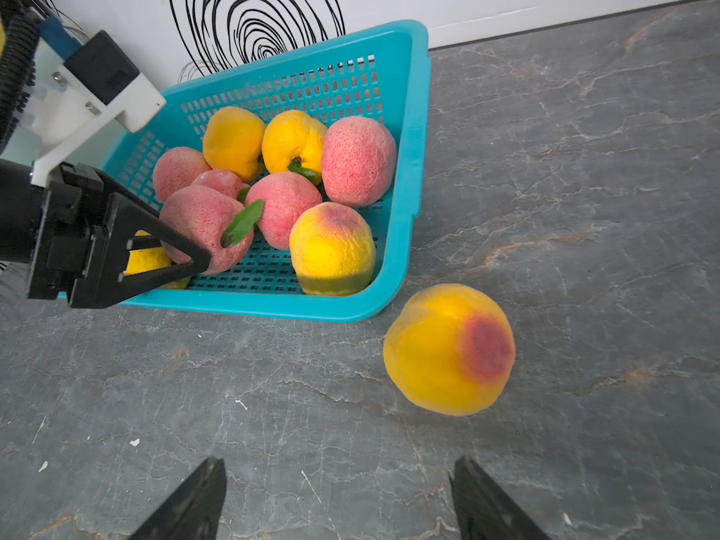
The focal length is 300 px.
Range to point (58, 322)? 38 cm
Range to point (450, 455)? 21 cm
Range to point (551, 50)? 36 cm
